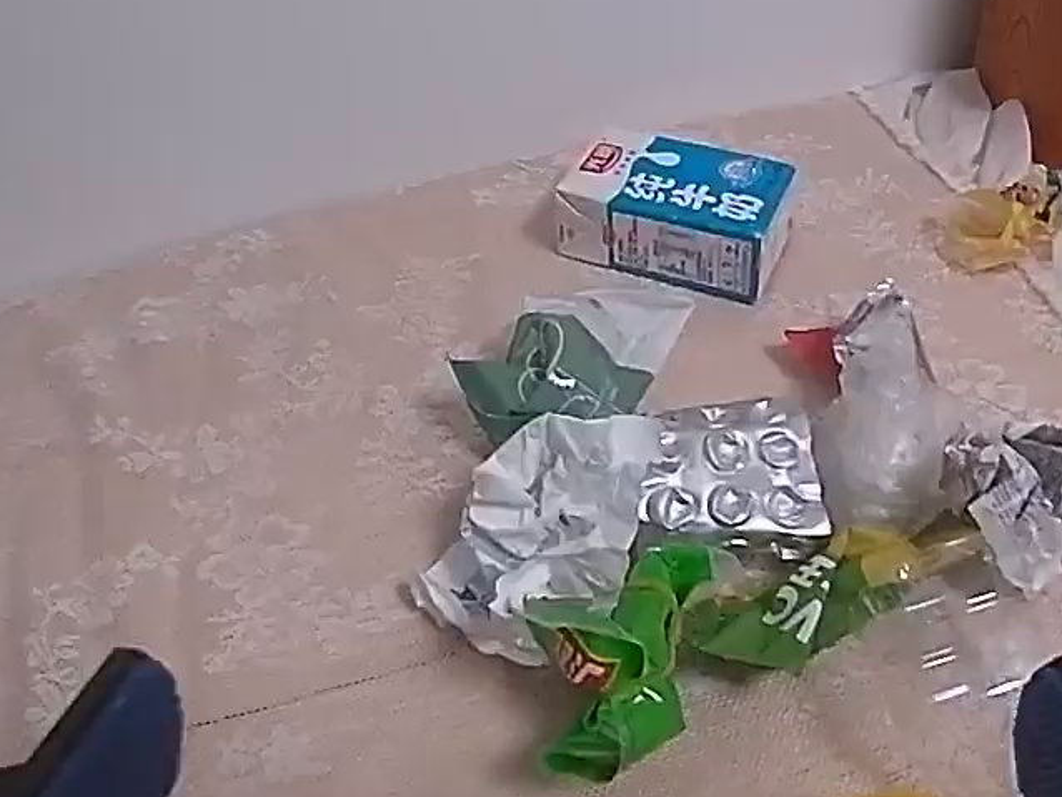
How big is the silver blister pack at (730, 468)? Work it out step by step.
Real size ~ 6.4 cm
Endpoints: (649, 470), (815, 467)
Apparent size = sqrt((815 - 649)**2 + (470 - 467)**2) = 166 px
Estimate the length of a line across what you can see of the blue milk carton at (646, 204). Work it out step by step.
Real size ~ 11.1 cm
Endpoints: (558, 184), (784, 236)
Apparent size = sqrt((784 - 558)**2 + (236 - 184)**2) = 232 px
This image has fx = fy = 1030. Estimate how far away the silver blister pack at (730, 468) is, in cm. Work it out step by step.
Depth = focal length * real size / apparent size = 1030 * 6.4 / 166 = 39.7 cm
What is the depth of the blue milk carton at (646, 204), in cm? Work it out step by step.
Depth = focal length * real size / apparent size = 1030 * 11.1 / 232 = 49.3 cm
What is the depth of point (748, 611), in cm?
33.9
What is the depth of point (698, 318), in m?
0.48
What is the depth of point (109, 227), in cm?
51.9
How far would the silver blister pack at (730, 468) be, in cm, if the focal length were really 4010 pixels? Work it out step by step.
Depth = focal length * real size / apparent size = 4010 * 6.4 / 166 = 154.6 cm
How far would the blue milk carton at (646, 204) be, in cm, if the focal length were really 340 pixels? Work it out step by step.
Depth = focal length * real size / apparent size = 340 * 11.1 / 232 = 16.3 cm
